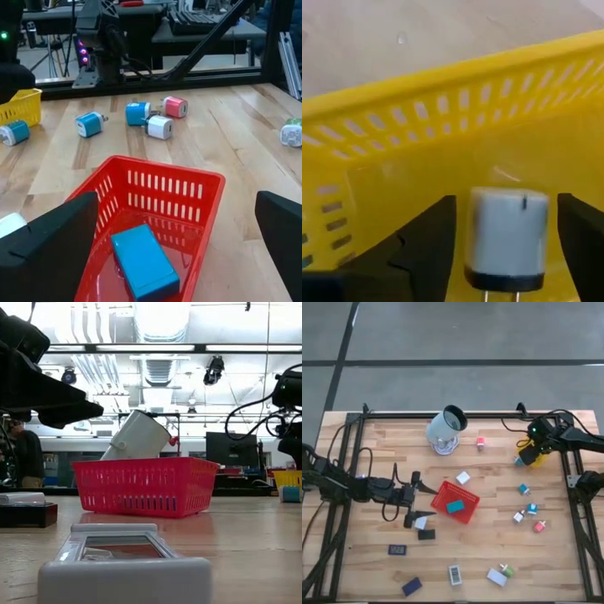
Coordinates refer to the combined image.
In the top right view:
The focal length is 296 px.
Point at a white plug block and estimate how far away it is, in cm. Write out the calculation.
Location: (506, 237)
Opposite edges: (502, 292), (513, 190)
Span in pixels = sqrt((513 - 502)**2 + (292 - 190)**2) = 103 px
Real span ~ 3.4 cm
Depth = focal length * real span / span in pixels = 296 * 3.4 / 103 = 9.8 cm
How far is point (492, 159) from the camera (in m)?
0.14
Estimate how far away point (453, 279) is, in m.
0.13
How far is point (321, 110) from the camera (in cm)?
7.5
